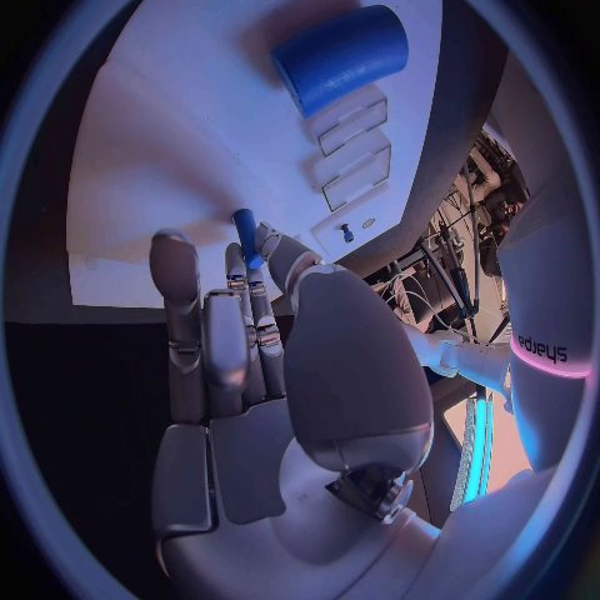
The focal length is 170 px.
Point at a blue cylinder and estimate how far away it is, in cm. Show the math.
Position in the image: (244, 221)
Edge pixels: (241, 209), (255, 267)
Span in pixels = sqrt((255 - 241)**2 + (267 - 209)**2) = 60 px
Physical span ~ 4.1 cm
Distance = focal length * physical span / span in pixels = 170 * 4.1 / 60 = 11.6 cm
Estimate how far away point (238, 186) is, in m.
0.114
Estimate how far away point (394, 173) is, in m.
0.159
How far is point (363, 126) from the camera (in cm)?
8.9
